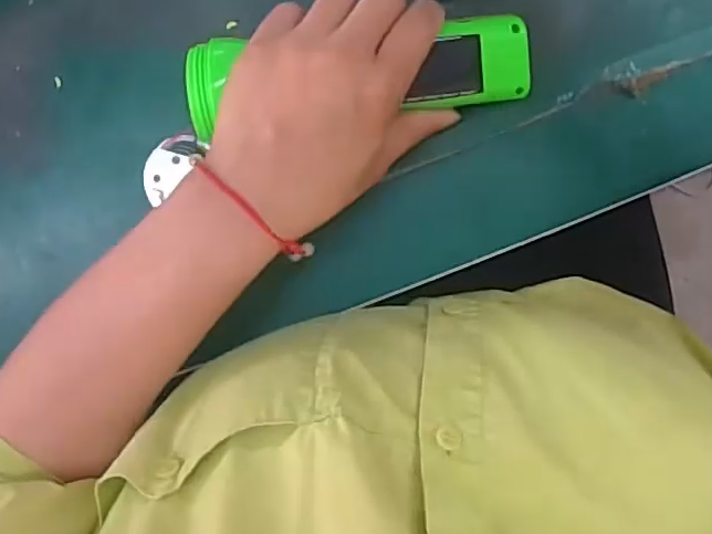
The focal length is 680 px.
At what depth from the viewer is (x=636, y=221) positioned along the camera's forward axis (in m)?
0.52

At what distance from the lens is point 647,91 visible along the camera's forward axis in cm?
33.2

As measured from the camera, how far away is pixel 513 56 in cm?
30.5

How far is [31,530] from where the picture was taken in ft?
0.76

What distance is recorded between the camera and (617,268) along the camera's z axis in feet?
1.58

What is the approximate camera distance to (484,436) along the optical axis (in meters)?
0.24

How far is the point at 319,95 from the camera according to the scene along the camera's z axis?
0.878 feet

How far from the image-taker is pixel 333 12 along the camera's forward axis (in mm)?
285

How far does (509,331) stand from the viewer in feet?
0.94
